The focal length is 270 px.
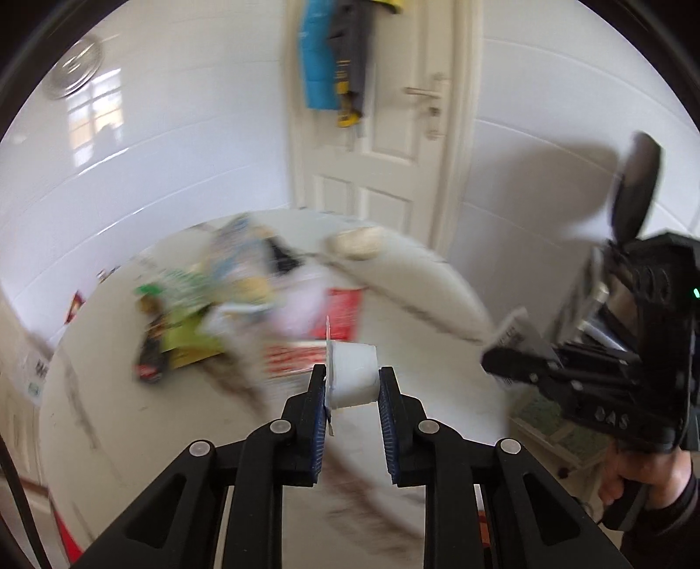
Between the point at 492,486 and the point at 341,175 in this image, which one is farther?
the point at 341,175

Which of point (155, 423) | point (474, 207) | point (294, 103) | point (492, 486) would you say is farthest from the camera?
point (294, 103)

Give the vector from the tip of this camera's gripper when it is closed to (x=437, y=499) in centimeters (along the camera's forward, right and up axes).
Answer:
(-8.0, 1.9, -0.9)

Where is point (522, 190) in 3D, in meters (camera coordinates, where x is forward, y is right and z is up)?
(0.706, 0.521, 0.366)

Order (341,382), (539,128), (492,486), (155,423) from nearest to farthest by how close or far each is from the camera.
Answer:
(492,486), (341,382), (155,423), (539,128)

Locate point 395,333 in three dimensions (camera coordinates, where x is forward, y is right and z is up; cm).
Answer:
(27.8, 4.1, -2.6)

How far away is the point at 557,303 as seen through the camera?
0.788 metres

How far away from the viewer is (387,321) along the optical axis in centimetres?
28.9

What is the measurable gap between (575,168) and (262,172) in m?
1.467

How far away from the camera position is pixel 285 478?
2.56 inches

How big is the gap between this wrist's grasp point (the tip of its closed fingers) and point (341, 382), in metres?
0.020

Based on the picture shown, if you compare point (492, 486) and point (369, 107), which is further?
point (369, 107)

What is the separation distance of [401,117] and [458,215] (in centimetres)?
43.5

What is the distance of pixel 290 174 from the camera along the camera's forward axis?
4.986 ft

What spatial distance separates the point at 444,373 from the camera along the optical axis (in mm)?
241

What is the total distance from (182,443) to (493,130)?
99.7 cm

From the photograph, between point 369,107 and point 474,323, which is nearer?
point 474,323

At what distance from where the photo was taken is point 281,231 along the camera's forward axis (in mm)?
439

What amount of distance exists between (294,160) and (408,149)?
78.0 centimetres

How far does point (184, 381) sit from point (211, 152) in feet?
4.360

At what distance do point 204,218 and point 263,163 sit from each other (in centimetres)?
44.6

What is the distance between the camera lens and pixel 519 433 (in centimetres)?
79.8

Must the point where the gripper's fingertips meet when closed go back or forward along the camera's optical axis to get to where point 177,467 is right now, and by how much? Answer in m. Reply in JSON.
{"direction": "back", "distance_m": 0.075}

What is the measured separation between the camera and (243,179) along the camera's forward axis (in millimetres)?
1317

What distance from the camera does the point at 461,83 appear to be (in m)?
0.626

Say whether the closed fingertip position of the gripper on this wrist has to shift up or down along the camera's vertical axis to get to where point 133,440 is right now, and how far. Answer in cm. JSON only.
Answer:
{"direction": "down", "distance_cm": 8.3}

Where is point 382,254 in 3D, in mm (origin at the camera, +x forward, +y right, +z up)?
(382, 38, 73)
